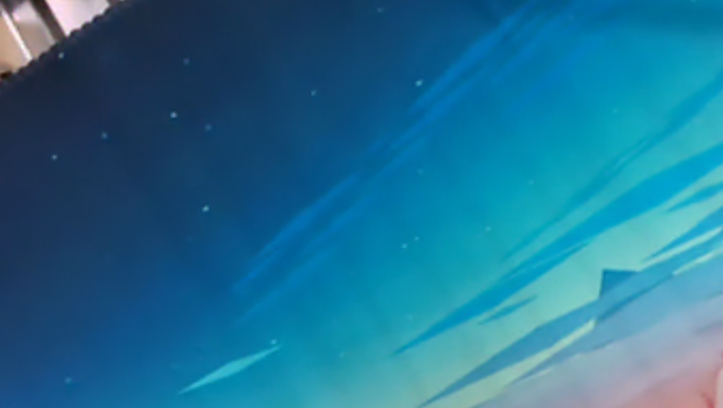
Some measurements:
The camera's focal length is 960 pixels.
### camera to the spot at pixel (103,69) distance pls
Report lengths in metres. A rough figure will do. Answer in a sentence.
The camera is separated from the spot at pixel (103,69) by 0.60 m.

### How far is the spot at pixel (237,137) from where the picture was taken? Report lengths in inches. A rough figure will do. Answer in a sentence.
The distance between the lens and the spot at pixel (237,137) is 23 in.

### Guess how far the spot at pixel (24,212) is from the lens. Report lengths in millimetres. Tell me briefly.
The spot at pixel (24,212) sits 604 mm from the camera.

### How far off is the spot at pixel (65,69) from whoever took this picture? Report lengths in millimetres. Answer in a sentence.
From the lens, the spot at pixel (65,69) is about 605 mm away.

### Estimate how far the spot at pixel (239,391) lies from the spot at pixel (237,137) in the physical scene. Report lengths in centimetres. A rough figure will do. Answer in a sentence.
The segment joining the spot at pixel (237,137) and the spot at pixel (239,391) has a length of 15 cm.

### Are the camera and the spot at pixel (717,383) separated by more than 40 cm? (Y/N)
Y

